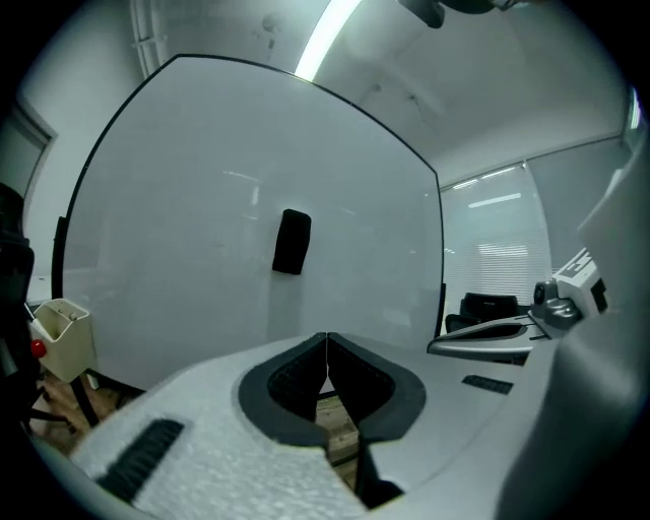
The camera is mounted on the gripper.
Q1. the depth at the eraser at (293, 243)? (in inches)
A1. 10.2 in.

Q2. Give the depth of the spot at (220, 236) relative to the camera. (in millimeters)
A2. 221 mm.

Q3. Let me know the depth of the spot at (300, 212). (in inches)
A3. 10.8 in.

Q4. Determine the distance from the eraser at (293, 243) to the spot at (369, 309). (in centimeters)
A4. 24.4 cm.

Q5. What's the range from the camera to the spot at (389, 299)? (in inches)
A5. 15.6 in.

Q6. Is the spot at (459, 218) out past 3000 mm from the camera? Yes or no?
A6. No.

